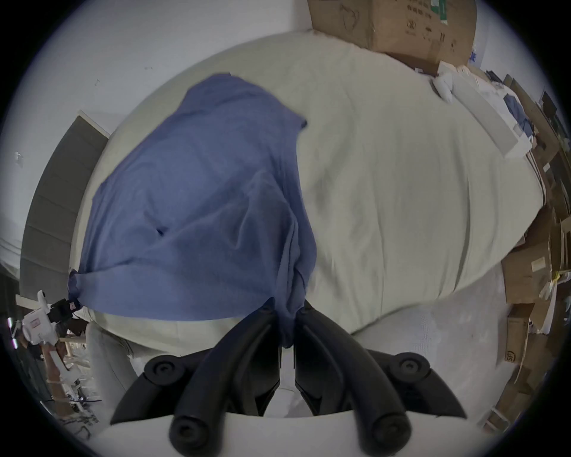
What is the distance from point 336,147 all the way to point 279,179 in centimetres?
7.7

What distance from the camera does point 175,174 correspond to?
218 mm

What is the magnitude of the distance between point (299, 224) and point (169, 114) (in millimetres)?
470

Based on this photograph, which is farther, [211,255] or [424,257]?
[211,255]

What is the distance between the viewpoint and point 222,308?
16.4cm

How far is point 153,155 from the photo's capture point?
0.806 ft

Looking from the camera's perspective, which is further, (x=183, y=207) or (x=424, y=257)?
(x=183, y=207)

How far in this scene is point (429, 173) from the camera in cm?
14.4

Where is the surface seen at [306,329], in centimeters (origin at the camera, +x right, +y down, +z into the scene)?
(1.0, 4.7, 7.1)

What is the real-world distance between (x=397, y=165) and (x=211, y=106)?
0.33 metres

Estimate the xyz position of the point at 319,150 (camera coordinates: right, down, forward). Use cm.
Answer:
(3.9, -8.9, 17.8)

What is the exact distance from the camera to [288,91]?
0.749ft

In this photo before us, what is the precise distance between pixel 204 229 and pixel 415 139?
11.36 inches

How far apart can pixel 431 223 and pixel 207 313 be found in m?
0.26

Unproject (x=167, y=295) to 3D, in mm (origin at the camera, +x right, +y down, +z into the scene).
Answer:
(-150, 84, 170)

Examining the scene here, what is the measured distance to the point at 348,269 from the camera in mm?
140

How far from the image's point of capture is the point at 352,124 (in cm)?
18.2

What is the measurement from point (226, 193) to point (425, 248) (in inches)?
8.86

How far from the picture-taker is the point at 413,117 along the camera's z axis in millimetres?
170

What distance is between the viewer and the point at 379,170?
0.519 ft
